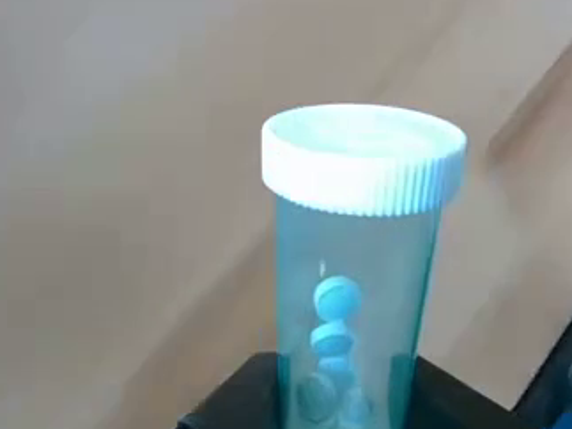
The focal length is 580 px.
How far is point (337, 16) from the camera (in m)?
0.152
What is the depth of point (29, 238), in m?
0.120
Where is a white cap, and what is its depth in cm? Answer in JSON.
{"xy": [358, 160], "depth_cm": 6.5}
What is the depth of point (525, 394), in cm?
23.2
